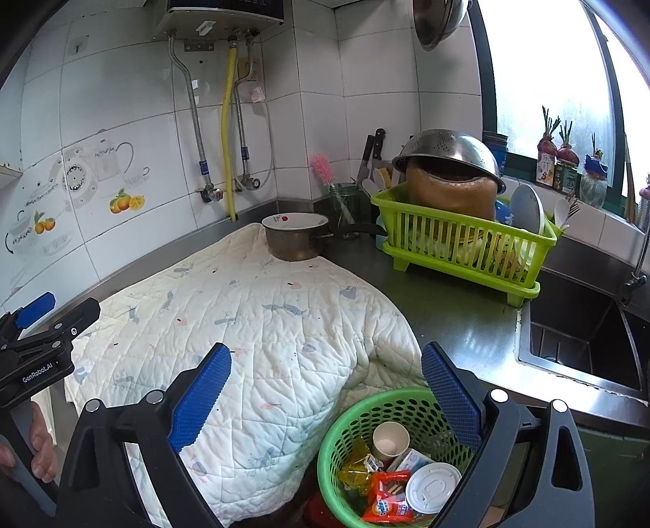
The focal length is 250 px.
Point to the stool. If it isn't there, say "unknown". unknown
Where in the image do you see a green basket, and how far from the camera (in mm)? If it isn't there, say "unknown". (366,410), 376 mm
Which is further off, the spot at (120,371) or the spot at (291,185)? the spot at (291,185)
